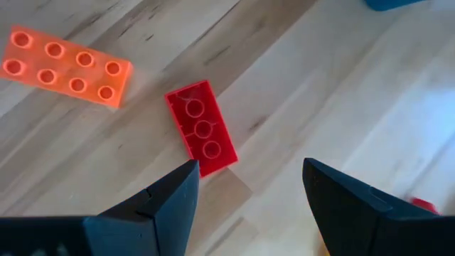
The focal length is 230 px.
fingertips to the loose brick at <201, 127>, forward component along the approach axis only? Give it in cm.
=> 6.1 cm.
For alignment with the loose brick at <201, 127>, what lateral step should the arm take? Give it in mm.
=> 33 mm to the left.
